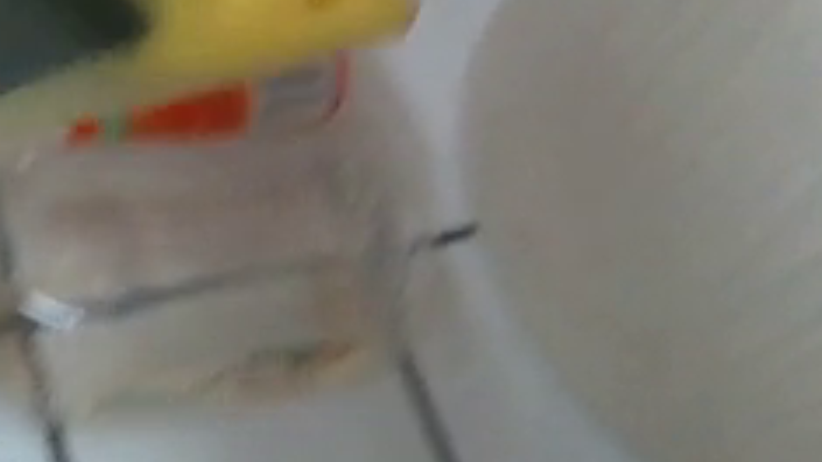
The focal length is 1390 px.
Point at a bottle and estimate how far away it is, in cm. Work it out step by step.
Location: (225, 264)
Edge pixels: (21, 164), (89, 410)
Size in pixels = √((89 - 21)² + (410 - 164)²) = 255 px
Physical size ≈ 6.4 cm
Depth = focal length · physical size / size in pixels = 1390 · 6.4 / 255 = 34.9 cm
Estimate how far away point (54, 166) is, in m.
0.35
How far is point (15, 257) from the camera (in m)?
0.35
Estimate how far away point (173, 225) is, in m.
0.37
